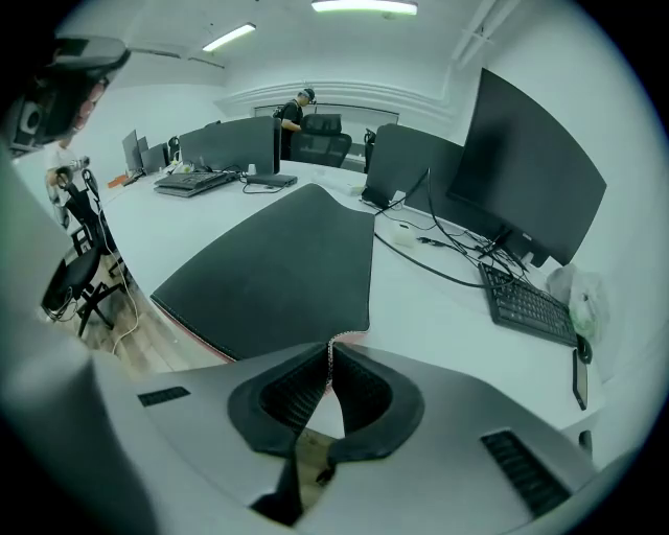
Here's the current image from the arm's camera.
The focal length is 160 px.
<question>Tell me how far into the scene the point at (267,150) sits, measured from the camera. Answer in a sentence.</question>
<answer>The z-distance from the camera to the point at (267,150) is 522 mm.</answer>
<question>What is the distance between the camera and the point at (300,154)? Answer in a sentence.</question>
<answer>The point at (300,154) appears at a camera distance of 1099 mm.</answer>
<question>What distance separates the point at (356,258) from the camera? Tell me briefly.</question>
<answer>The camera depth at the point at (356,258) is 256 mm.</answer>
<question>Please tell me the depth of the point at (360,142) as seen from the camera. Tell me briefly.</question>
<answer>The point at (360,142) is at a depth of 2771 mm.</answer>
